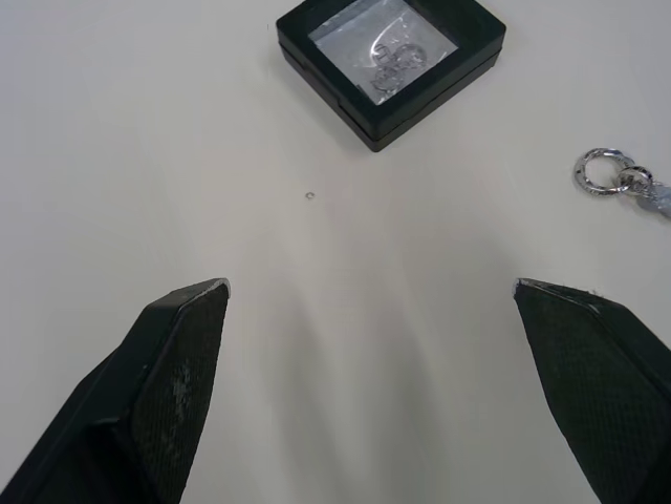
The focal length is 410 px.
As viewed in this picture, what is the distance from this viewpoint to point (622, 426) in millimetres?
64

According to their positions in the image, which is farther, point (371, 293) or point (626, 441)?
point (371, 293)

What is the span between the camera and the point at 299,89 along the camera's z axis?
0.617 feet

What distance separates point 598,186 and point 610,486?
0.121 m

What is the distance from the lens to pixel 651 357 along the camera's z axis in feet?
0.203

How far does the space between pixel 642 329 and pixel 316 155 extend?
0.443 ft

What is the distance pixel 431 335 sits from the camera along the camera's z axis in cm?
14.6

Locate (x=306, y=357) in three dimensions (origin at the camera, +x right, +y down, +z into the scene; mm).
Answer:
(-11, 39, 150)

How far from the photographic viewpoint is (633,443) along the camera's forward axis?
62mm

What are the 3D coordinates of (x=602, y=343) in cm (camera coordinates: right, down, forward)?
(4.5, 1.6, 6.9)

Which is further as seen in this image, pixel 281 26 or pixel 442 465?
pixel 281 26

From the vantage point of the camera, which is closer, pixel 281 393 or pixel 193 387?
pixel 193 387

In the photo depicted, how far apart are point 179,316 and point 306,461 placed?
9.2cm

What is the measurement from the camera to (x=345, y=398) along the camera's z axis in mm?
145

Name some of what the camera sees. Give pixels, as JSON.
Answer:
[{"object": "chain ring", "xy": [602, 171]}]

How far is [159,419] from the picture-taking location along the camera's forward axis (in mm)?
62

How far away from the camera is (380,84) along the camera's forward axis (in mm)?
174

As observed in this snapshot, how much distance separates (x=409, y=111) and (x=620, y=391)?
12.7 cm
